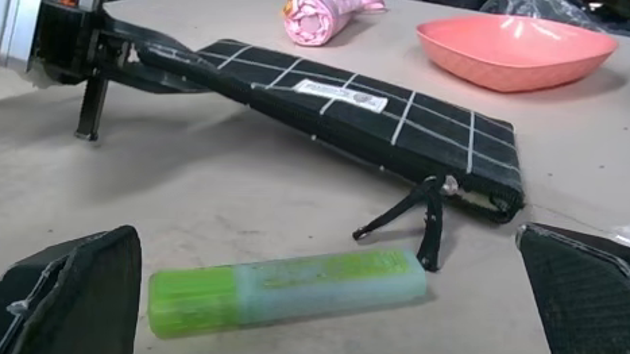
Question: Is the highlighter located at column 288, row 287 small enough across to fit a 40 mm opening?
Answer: Yes

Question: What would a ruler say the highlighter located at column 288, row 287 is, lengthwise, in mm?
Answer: 113 mm

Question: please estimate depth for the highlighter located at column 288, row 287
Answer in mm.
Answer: 215 mm

